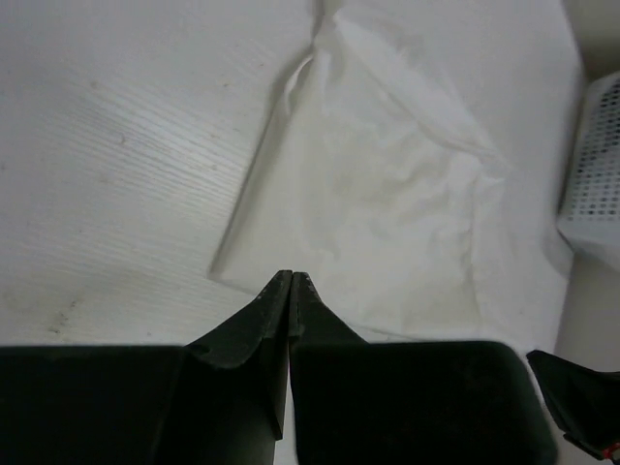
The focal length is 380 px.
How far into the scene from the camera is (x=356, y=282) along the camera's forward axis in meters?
0.30

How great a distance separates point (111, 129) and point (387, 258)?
230 millimetres

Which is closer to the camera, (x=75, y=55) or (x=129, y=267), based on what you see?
(x=75, y=55)

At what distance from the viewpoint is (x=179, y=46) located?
18.9 centimetres

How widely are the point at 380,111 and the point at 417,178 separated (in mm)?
76

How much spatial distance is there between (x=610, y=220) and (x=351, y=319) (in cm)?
50.6

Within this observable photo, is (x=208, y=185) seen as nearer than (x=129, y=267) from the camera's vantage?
No

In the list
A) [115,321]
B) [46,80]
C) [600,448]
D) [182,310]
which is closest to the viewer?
[46,80]

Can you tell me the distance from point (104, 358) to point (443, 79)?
1.264 feet

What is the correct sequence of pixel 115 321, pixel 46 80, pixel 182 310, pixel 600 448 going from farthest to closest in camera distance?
pixel 600 448 > pixel 182 310 > pixel 115 321 > pixel 46 80

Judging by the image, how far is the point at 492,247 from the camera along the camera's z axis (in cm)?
46.7

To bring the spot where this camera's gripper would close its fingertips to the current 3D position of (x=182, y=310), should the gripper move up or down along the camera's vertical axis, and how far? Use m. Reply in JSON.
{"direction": "down", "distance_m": 0.023}

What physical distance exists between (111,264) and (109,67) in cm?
9.1

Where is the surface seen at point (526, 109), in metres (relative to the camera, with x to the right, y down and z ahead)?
(0.294, -0.168, 0.492)

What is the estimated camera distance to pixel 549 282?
646mm

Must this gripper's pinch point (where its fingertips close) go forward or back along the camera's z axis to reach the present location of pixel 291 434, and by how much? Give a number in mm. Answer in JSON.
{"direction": "back", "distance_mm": 83}

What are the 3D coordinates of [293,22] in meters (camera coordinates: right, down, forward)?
(-0.006, -0.134, 0.233)

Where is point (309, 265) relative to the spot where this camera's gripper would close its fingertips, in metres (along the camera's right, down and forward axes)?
(0.009, 0.003, 0.115)

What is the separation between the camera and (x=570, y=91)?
603 millimetres

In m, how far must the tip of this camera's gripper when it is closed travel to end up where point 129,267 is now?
0.09

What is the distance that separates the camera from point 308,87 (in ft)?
0.81

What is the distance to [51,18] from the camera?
0.15 meters

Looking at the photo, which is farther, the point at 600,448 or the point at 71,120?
the point at 600,448

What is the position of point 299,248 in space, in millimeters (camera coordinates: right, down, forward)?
(-2, 7, 257)

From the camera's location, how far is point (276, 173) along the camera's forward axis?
0.779 ft

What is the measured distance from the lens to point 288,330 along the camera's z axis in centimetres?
9.3

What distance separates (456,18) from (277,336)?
38.7 centimetres
